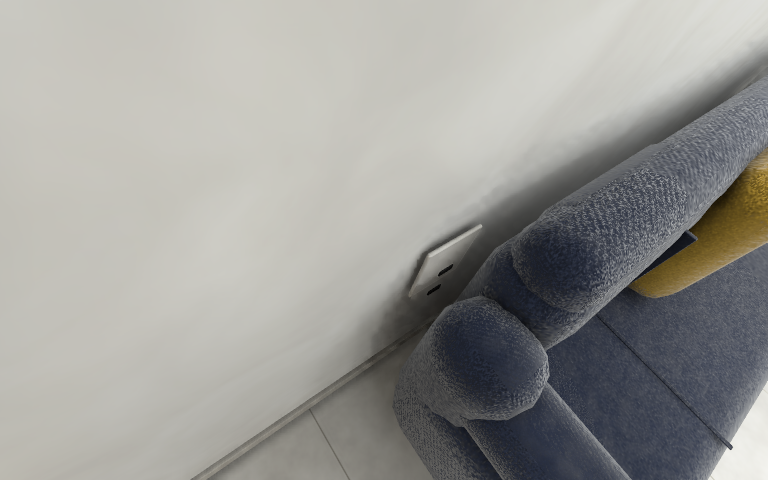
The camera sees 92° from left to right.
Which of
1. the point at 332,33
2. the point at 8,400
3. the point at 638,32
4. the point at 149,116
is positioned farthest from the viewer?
the point at 638,32

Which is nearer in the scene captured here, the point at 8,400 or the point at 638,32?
the point at 8,400

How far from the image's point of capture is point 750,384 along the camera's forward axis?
1.342 meters

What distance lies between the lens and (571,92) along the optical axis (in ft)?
2.273

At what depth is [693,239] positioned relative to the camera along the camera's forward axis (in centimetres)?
103.5

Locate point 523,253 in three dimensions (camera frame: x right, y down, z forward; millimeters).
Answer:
(292, 28, 780)

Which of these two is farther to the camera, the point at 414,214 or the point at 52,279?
the point at 414,214

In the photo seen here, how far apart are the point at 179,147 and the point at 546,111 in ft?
2.063

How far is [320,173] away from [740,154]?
1.200 meters

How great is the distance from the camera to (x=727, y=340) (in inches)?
55.91

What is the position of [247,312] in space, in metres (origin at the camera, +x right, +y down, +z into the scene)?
(-0.209, 0.111, 0.572)

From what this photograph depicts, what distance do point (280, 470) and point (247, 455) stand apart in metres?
0.128

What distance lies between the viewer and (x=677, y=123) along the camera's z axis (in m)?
1.749

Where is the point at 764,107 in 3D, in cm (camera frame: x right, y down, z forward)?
(117.1, -40.8, 114.8)

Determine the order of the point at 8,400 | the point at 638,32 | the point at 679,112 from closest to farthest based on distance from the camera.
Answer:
the point at 8,400
the point at 638,32
the point at 679,112

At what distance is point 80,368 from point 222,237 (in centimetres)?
23.0

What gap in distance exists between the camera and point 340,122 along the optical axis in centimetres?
38.3

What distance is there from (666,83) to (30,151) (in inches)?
54.35

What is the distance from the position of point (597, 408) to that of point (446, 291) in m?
0.606

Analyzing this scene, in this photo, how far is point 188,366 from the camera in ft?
1.929

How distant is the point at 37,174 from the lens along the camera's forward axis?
0.810 ft

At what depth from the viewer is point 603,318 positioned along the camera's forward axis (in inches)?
54.35

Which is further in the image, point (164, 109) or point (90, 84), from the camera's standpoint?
point (164, 109)
